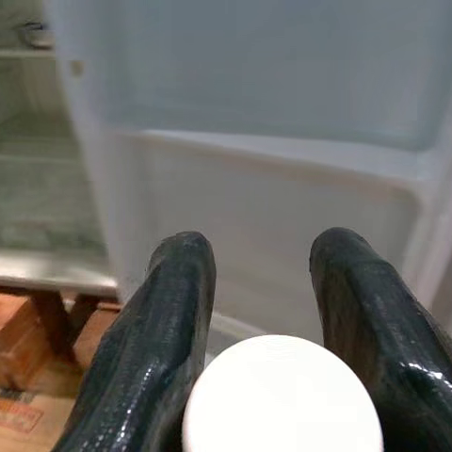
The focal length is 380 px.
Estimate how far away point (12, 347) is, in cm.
75.9
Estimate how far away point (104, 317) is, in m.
0.74
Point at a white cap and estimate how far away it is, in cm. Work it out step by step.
Pixel: (277, 393)
Opposite edges: (191, 393), (367, 393)
Size in the image = 367 − 191 = 176 px
Actual size ≈ 2.7 cm
Distance from the camera = focal length × actual size ÷ size in the image = 380 × 2.7 ÷ 176 = 5.8 cm
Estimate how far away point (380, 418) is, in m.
0.06
